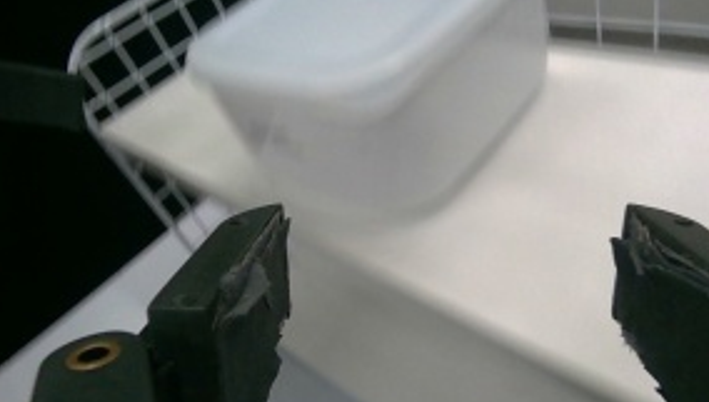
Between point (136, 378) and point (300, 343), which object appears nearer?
point (136, 378)

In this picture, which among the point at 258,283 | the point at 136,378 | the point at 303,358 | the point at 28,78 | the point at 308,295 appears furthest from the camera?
the point at 308,295

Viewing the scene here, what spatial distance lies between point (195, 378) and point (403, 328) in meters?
0.33

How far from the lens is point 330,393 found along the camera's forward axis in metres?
0.39

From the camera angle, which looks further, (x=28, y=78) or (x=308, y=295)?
(x=308, y=295)

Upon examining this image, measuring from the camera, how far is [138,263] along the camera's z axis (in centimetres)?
58.0

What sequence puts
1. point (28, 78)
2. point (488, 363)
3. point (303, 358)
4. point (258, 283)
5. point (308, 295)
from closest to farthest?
point (258, 283) < point (28, 78) < point (488, 363) < point (303, 358) < point (308, 295)

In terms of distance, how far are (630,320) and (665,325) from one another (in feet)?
0.04

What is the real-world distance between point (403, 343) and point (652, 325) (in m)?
0.31

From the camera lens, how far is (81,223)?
0.67 m

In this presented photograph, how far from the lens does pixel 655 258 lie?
83 mm

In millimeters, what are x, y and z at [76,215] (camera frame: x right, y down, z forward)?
(-321, 18, 662)

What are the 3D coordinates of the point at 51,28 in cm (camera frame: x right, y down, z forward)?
(-32.8, -18.8, 62.6)

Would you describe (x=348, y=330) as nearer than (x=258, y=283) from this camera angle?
No

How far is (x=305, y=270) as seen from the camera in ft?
1.54

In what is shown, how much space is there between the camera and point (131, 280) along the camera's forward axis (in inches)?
22.22

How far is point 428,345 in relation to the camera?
14.80 inches

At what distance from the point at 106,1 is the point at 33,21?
83mm

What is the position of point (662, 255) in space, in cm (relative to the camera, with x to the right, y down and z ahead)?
(4.9, 0.9, 8.1)

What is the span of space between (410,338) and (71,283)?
478mm

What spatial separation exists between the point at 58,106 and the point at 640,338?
0.820ft

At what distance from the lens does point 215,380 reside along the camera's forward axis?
72mm

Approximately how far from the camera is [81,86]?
0.25 meters
